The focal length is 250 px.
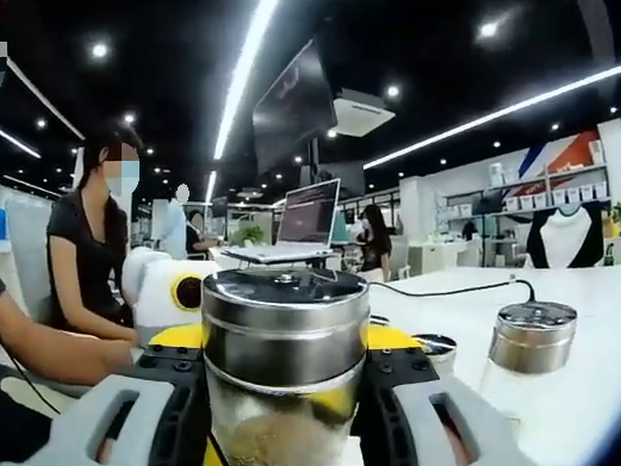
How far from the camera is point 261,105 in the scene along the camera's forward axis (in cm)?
105.4

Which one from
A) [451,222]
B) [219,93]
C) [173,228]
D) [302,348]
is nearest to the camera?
[302,348]

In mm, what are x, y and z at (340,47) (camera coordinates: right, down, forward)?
(391, -2046, 2236)

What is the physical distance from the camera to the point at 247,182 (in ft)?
18.749

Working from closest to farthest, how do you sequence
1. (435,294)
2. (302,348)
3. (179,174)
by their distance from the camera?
(302,348)
(435,294)
(179,174)

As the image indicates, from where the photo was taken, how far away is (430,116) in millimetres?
3581

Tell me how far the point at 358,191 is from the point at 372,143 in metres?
3.160

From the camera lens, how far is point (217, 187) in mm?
5849

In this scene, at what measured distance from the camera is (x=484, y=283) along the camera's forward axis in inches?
26.84

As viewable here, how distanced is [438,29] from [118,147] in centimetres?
295.6

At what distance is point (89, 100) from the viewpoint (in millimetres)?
2344

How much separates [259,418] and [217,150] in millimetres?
5020

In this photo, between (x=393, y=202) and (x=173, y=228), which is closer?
(x=173, y=228)

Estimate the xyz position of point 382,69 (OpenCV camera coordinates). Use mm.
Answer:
(957, -2009, 2590)

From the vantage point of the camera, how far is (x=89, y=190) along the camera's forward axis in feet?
1.859

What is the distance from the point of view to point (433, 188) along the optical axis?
5.258 metres

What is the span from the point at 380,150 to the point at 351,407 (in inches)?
213.33

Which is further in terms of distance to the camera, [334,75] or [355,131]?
[355,131]

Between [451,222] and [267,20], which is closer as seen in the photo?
[267,20]

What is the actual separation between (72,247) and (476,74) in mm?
4054

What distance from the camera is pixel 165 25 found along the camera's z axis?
1.555 meters

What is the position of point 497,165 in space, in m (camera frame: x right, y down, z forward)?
(3.851, -1.253, 3.940)

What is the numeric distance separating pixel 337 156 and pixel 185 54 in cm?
356.2
